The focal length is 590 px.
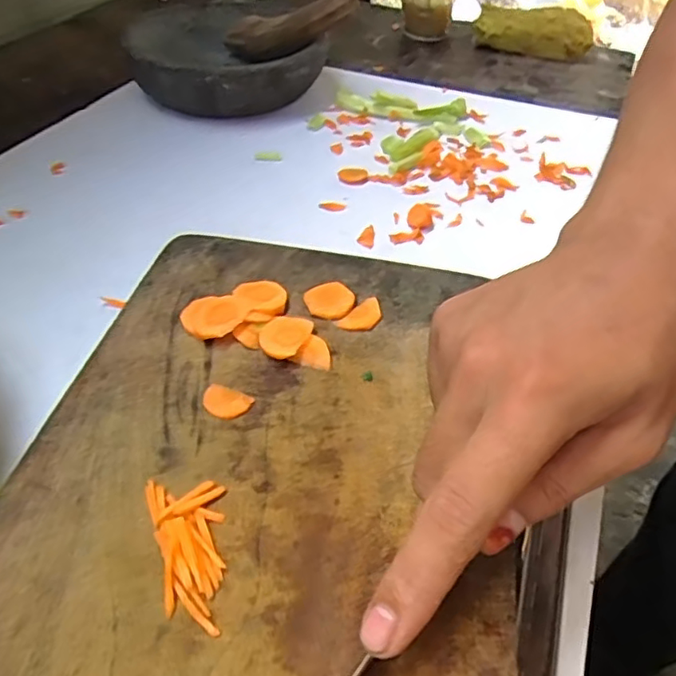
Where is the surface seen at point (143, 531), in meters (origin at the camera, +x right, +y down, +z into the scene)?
(-0.071, 0.071, 0.217)

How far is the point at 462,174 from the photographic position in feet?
1.696

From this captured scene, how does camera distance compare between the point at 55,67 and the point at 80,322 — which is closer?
the point at 80,322

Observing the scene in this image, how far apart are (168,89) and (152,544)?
1.546ft

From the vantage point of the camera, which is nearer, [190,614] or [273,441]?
[190,614]

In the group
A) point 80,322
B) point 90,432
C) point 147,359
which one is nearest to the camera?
point 90,432

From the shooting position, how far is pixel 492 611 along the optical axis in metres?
0.201

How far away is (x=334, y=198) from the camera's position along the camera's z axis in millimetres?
491

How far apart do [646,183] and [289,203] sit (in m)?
0.307

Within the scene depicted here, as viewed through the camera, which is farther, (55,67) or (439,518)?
(55,67)

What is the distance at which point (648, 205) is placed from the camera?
22.9 cm

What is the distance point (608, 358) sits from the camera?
0.604ft

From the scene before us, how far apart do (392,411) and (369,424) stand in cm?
1.3

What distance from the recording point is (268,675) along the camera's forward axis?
0.187m

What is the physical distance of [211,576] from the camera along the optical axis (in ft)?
0.670

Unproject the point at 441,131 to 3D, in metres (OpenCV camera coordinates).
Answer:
(0.103, -0.206, 0.576)

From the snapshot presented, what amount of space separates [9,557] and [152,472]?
0.179ft

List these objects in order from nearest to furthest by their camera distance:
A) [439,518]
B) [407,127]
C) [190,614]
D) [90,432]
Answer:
1. [439,518]
2. [190,614]
3. [90,432]
4. [407,127]

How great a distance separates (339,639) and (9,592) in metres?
0.112

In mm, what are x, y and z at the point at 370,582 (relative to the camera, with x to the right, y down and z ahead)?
(12, 86, 208)

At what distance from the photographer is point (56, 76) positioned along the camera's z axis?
664 mm

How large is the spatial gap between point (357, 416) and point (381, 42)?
69.5 cm

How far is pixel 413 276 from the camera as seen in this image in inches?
12.81
